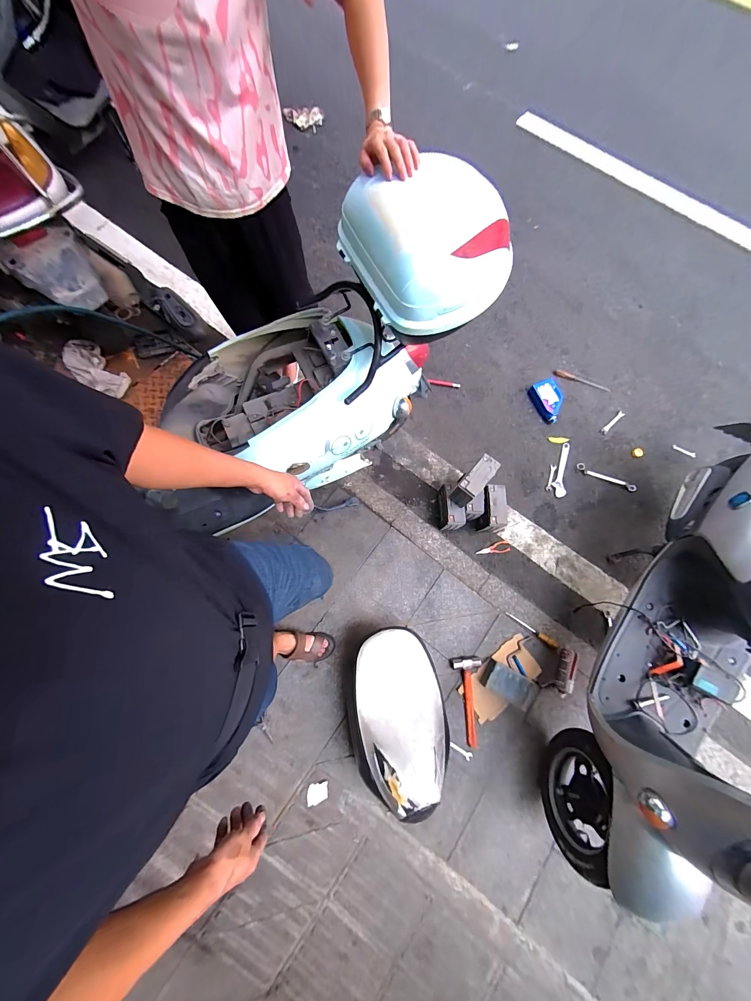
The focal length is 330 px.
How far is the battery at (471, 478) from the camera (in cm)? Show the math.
Opposite edges: (453, 503), (496, 460)
Physical size across the line of sight ≈ 24.3 cm
Apparent size = √((496 − 453)² + (503 − 460)²) = 61 px
Distance from the camera = focal length × physical size ÷ apparent size = 330 × 24.3 ÷ 61 = 131.5 cm
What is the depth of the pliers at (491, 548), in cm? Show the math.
Opposite edges: (475, 553), (511, 548)
Physical size across the line of sight ≈ 16.3 cm
Apparent size = √((511 − 475)² + (553 − 548)²) = 36 px
Distance from the camera = focal length × physical size ÷ apparent size = 330 × 16.3 ÷ 36 = 149.4 cm
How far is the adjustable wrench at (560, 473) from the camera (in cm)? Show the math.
Opposite edges: (563, 443), (559, 498)
Physical size across the line of sight ≈ 26.8 cm
Apparent size = √((563 − 559)² + (498 − 443)²) = 55 px
Distance from the camera = focal length × physical size ÷ apparent size = 330 × 26.8 ÷ 55 = 160.8 cm
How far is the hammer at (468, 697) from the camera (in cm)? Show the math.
Opposite edges: (456, 657), (476, 748)
Physical size across the line of sight ≈ 37.2 cm
Apparent size = √((476 − 456)² + (748 − 657)²) = 93 px
Distance from the camera = focal length × physical size ÷ apparent size = 330 × 37.2 ÷ 93 = 132.0 cm
